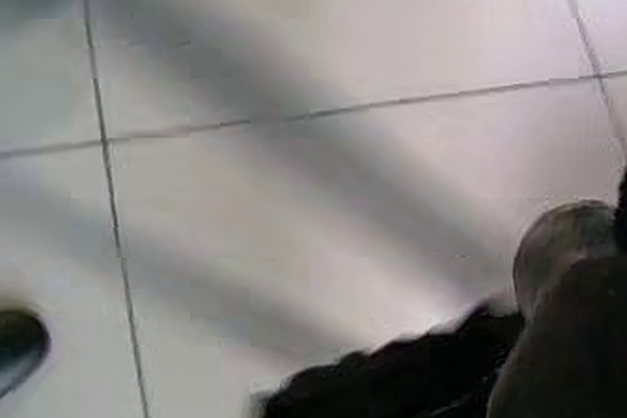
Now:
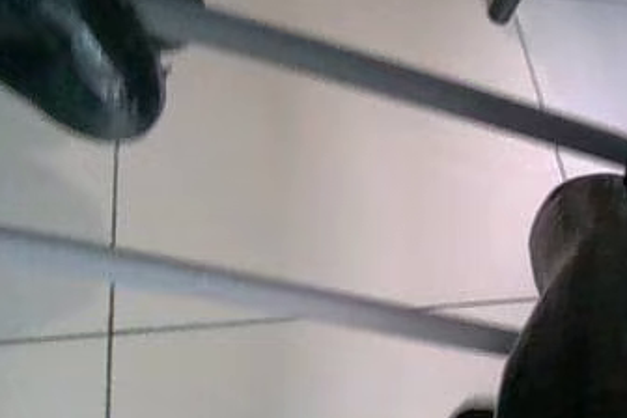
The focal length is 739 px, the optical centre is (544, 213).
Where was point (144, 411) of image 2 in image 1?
[149, 212]
